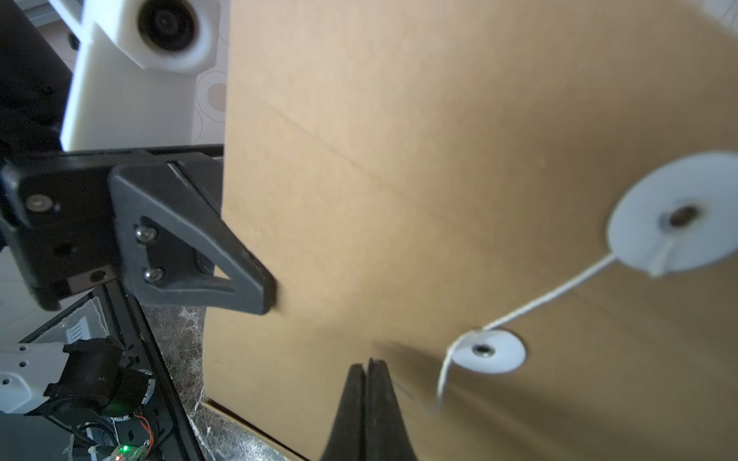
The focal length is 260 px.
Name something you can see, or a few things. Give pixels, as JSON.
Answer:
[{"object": "white string", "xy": [551, 296]}]

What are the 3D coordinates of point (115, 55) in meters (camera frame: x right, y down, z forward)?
(-0.097, -0.062, 0.099)

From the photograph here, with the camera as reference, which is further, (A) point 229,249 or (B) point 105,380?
(B) point 105,380

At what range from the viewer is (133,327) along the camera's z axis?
523 millimetres

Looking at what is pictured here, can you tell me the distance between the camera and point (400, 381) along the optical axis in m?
0.103

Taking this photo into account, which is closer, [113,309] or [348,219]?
[348,219]

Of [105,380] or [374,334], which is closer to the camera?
[374,334]

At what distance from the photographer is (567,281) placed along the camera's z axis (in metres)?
0.064

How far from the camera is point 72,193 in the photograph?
10.0cm

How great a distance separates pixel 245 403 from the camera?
18.3 cm

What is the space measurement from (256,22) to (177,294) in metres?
0.115

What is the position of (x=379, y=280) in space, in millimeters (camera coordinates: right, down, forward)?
(4, 16, 87)

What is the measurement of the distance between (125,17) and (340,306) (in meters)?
0.120

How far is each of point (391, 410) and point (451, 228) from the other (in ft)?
0.159

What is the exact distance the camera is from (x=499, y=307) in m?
0.073

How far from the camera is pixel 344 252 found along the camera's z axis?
8.8 centimetres

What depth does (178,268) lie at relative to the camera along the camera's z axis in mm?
128
